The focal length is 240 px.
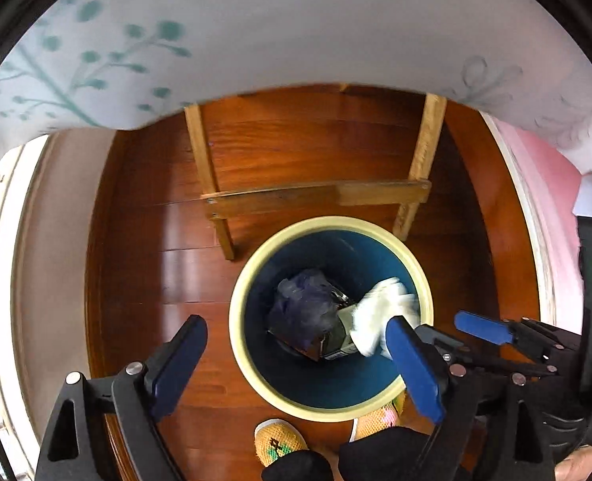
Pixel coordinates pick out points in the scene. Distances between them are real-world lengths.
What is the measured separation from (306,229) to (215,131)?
1.607 ft

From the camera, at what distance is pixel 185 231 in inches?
20.49

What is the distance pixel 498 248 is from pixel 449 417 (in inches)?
20.11

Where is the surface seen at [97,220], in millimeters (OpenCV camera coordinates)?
(-487, -57, 454)

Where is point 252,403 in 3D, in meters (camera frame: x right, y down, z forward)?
(-0.093, 0.346, 0.433)

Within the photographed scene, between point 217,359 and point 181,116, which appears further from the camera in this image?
point 181,116

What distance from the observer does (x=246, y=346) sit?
0.23 m

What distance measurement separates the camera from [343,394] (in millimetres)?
275

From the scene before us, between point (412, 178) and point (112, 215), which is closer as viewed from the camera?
point (412, 178)

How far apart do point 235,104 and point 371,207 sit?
491 millimetres

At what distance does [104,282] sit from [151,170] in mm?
318

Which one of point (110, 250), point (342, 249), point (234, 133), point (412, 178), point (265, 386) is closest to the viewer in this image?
point (265, 386)

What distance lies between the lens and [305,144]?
0.61 m

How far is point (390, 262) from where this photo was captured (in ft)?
0.97

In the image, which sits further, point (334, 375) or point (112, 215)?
point (112, 215)

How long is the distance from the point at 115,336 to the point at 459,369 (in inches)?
24.99

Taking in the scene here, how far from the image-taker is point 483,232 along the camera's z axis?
0.57 metres

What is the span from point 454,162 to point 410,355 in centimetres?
77.7

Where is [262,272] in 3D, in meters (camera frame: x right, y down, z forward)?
(-0.040, 0.038, 0.283)

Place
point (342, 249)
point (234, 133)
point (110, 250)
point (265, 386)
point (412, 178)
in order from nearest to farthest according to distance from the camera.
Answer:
point (265, 386) < point (342, 249) < point (412, 178) < point (110, 250) < point (234, 133)

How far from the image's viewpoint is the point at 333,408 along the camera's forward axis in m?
0.23

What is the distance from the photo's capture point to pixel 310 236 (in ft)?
1.01

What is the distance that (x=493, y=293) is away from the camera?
51.8cm
